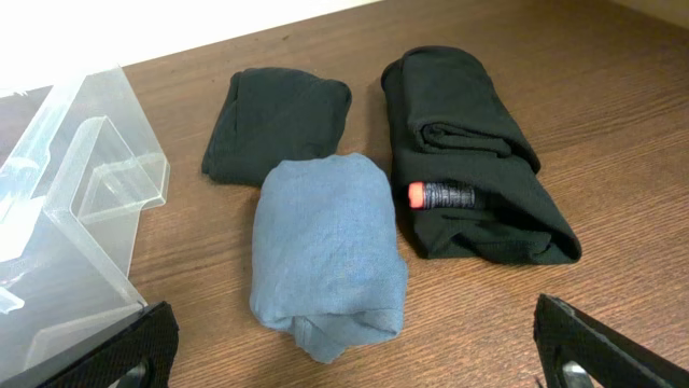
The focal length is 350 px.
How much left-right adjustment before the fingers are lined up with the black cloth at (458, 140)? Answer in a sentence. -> The left/right displacement of the black cloth at (458, 140) relative to the tool tip is 0.085 m to the right.
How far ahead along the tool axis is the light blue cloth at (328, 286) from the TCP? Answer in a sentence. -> Along the gripper's pointing direction, the light blue cloth at (328, 286) lies ahead of the fingertips by 0.074 m.
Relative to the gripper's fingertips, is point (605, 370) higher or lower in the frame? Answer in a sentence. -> In the frame, point (605, 370) appears lower than the gripper's fingertips.
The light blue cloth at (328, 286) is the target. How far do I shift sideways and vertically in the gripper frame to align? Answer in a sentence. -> In the gripper's frame, pointing the fingers straight at the light blue cloth at (328, 286) calls for a shift of 0.007 m to the left and 0.049 m down.
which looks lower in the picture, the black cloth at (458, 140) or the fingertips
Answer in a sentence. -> In the picture, the fingertips appear lower than the black cloth at (458, 140).
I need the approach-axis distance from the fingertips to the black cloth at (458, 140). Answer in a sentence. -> Depth-wise, along the approach, the black cloth at (458, 140) lies in front of the fingers by 0.179 m.
